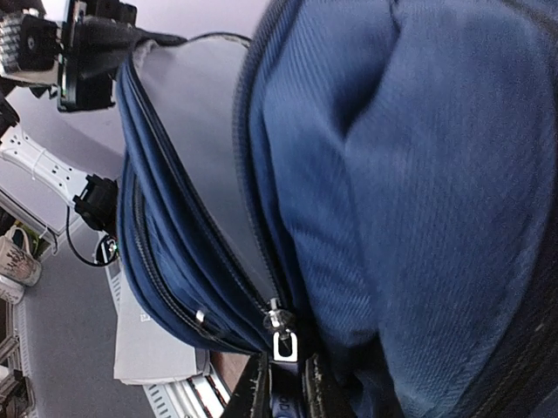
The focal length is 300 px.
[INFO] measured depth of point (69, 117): 55.0 centimeters.
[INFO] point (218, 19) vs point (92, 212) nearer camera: Point (92, 212).
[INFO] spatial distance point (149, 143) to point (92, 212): 44.9 centimeters.
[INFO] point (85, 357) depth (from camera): 42.2 centimeters.
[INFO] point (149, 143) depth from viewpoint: 10.8 centimeters.
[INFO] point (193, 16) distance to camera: 57.8 centimeters.
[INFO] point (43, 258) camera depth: 63.0 centimeters.
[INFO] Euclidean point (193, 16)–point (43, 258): 75.5 centimeters.
